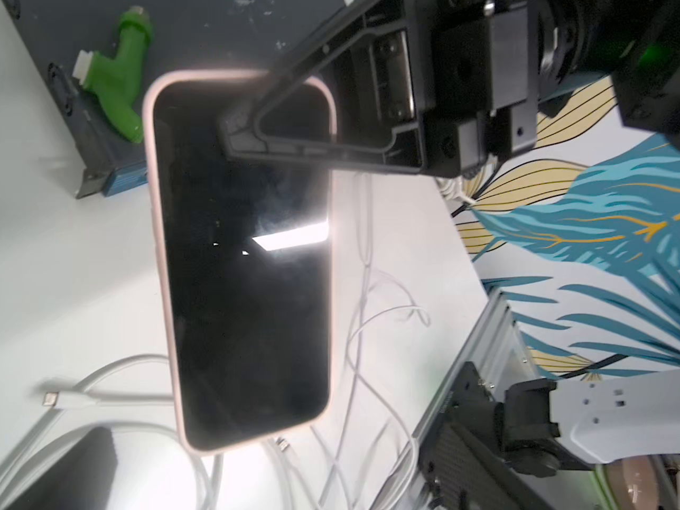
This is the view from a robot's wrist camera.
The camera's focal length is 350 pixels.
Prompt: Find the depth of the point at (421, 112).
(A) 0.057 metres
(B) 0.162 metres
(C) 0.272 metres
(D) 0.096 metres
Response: (B) 0.162 metres

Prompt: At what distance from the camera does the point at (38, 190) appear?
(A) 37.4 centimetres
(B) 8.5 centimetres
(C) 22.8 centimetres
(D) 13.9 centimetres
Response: (C) 22.8 centimetres

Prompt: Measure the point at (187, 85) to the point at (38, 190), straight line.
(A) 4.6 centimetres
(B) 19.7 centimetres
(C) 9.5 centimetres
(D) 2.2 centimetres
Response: (B) 19.7 centimetres

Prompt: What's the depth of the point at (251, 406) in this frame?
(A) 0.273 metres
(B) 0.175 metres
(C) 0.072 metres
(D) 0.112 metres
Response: (B) 0.175 metres

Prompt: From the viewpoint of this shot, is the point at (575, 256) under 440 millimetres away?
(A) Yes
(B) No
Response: (B) No

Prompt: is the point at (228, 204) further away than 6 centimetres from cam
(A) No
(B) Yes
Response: (B) Yes

